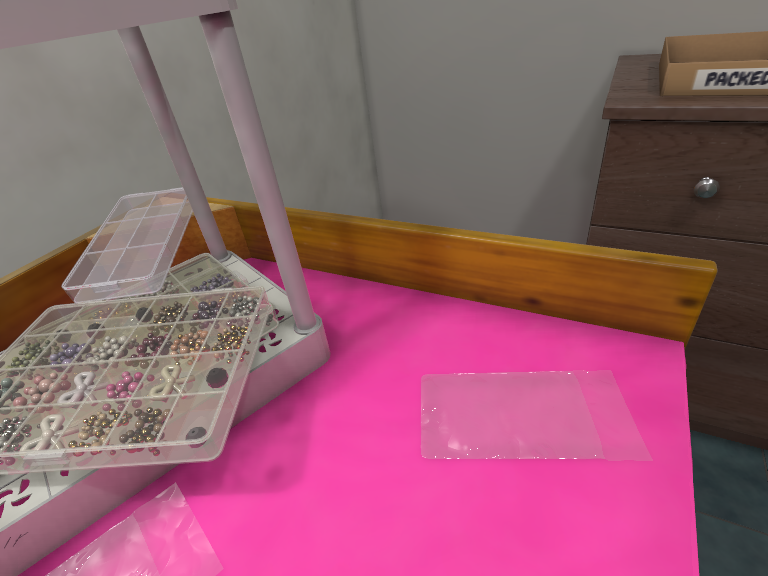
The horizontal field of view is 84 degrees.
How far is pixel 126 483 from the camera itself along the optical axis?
0.995 feet

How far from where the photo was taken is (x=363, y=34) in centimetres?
123.6

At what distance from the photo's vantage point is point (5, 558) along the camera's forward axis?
0.266m

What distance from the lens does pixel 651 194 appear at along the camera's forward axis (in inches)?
30.25

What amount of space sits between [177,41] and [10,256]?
0.447m

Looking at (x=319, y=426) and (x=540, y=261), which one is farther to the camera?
(x=540, y=261)

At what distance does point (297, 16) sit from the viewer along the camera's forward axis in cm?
100.5

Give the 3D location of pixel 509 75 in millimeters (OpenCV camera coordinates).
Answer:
(331, -560, 1131)

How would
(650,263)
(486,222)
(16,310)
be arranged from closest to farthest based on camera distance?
(650,263)
(16,310)
(486,222)

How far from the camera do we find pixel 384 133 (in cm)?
138.9

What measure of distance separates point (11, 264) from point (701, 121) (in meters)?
1.044

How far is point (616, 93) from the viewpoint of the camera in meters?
0.761

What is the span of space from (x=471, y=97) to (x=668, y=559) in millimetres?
1187

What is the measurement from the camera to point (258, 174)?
28.9cm

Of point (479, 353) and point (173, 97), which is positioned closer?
point (479, 353)

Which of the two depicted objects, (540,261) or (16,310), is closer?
(540,261)

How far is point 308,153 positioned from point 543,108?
0.635 meters

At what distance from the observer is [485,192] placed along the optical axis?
135.3 centimetres

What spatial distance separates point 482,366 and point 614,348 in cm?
11.4

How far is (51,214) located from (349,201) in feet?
2.757

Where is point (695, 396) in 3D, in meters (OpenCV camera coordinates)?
(0.703, 0.245, 0.970)

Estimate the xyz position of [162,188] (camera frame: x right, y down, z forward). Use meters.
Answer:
(-0.401, -0.180, 0.776)

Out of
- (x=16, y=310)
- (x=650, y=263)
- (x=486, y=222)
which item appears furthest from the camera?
(x=486, y=222)
